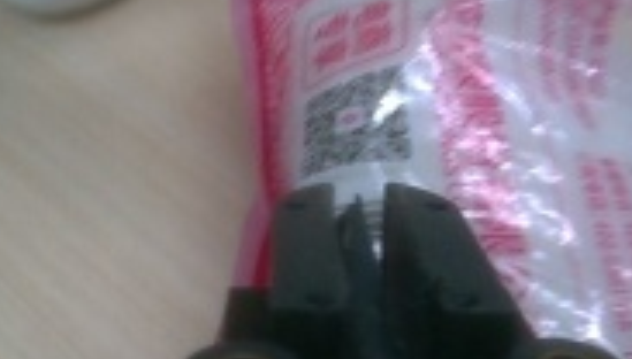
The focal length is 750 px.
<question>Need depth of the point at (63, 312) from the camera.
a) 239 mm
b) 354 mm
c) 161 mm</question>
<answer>c)</answer>
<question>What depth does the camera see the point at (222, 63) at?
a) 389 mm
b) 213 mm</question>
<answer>b)</answer>
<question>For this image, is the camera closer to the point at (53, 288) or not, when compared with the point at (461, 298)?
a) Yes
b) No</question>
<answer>b)</answer>
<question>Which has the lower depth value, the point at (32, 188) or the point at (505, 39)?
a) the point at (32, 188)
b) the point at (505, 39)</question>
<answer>b)</answer>
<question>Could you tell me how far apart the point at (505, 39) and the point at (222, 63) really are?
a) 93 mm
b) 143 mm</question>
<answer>a)</answer>
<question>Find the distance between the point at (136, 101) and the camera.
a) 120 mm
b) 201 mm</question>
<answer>b)</answer>
